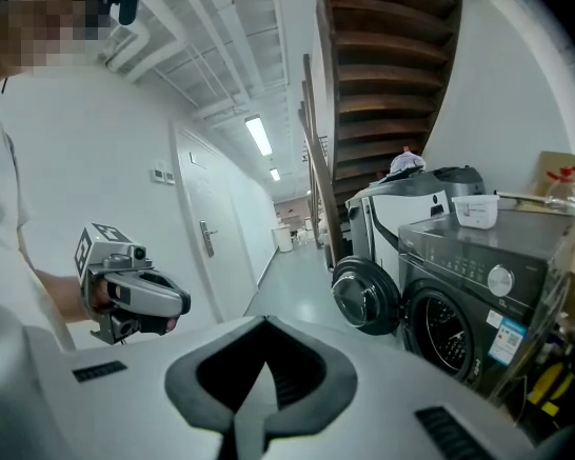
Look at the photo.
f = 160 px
Quick one: point (x=176, y=304) or point (x=375, y=264), which is farther out from the camera? Reply in plain English. -> Out of point (x=375, y=264) and point (x=176, y=304), the one further from the camera is point (x=375, y=264).
depth of point (x=242, y=140)
Reply in plain English. -> In camera coordinates, point (x=242, y=140) has a depth of 2.73 m.
Please tell me the depth of point (x=272, y=179) as seen from the camera. Reply in plain English. -> From where the picture was taken, point (x=272, y=179) is about 4.06 m away.
Which sits in front relative to the camera, point (x=348, y=274) or point (x=331, y=122)? Reply in plain English. -> Weighing point (x=348, y=274) against point (x=331, y=122) for camera distance, the nearer is point (x=348, y=274).
